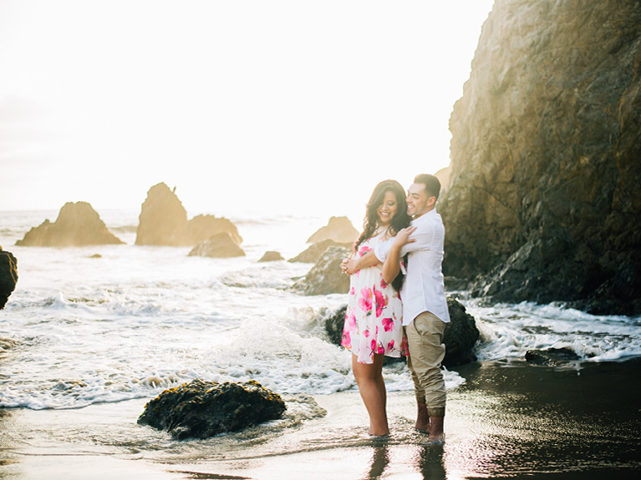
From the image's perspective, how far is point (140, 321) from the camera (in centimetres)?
1021

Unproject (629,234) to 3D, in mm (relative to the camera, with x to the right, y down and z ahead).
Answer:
(5581, -90, 9347)

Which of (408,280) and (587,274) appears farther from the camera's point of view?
(587,274)

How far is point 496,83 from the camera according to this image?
41.0 feet

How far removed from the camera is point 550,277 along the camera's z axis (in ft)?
34.5

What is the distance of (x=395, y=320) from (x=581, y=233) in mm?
7692

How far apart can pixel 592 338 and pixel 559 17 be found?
22.7 ft

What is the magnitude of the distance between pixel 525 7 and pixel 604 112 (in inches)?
145

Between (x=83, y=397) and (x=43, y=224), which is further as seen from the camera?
(x=43, y=224)

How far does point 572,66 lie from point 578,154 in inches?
71.2

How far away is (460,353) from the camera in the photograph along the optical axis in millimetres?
6706

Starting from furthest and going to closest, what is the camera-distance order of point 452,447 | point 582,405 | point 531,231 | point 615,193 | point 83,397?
point 531,231
point 615,193
point 83,397
point 582,405
point 452,447

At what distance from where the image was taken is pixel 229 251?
88.3 ft

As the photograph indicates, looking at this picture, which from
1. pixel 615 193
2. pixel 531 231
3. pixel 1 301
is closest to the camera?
pixel 1 301

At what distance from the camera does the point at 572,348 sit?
6.74 meters

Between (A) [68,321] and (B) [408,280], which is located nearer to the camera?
(B) [408,280]

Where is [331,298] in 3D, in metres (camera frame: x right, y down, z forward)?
(0.28, 1.53, 13.53)

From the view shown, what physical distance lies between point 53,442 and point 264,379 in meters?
2.47

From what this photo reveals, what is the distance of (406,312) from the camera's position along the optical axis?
383cm

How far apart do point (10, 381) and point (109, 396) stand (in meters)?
1.43

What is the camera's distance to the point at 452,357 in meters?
6.65

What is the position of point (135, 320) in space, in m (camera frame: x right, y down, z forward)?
(-3.67, 1.61, 10.30)

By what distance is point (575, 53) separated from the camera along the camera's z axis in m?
10.4
